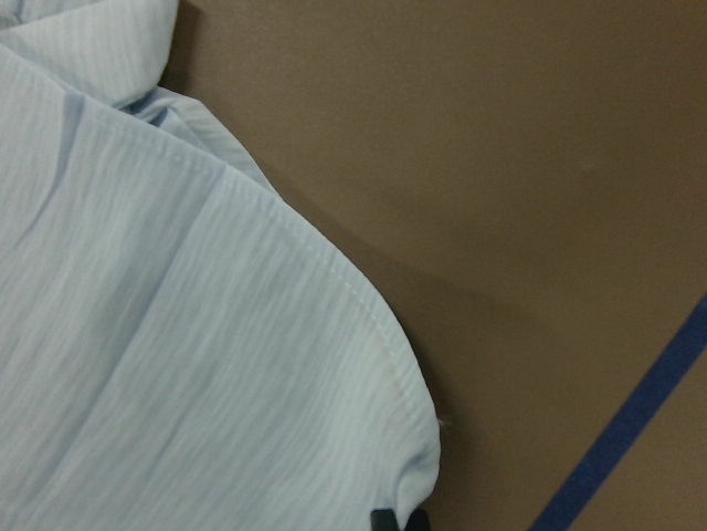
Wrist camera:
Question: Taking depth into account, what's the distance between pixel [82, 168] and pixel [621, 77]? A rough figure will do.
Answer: 197 mm.

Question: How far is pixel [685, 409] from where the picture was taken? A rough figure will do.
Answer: 169 mm.

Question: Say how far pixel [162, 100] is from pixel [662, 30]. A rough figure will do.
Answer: 177 mm.

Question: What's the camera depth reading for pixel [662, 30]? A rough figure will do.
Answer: 170 mm.

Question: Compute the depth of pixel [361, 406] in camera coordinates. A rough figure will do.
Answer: 172 mm.

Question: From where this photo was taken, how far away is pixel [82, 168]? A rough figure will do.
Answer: 195 mm.

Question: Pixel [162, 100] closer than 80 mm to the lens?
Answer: No.

